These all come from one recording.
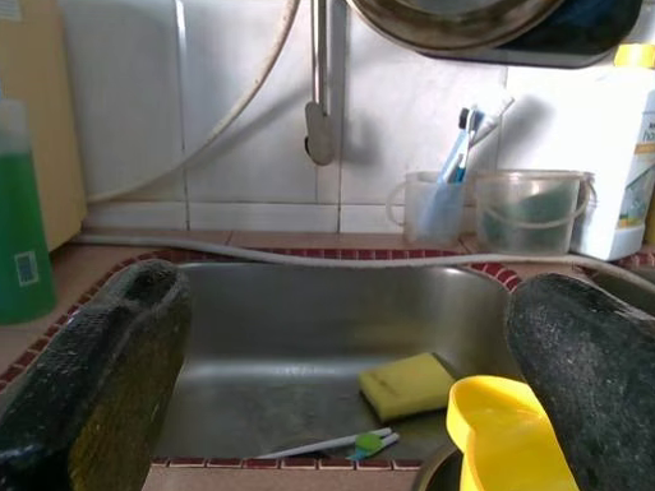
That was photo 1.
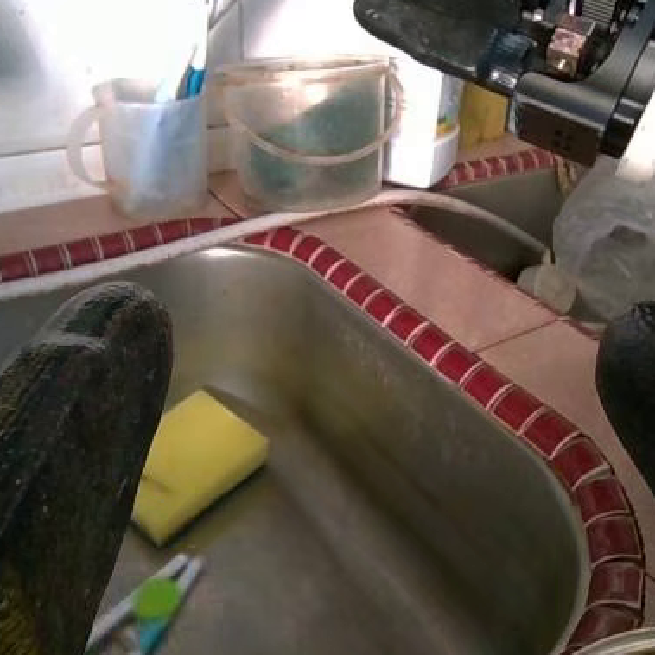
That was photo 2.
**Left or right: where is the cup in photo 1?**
right

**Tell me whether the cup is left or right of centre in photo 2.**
left

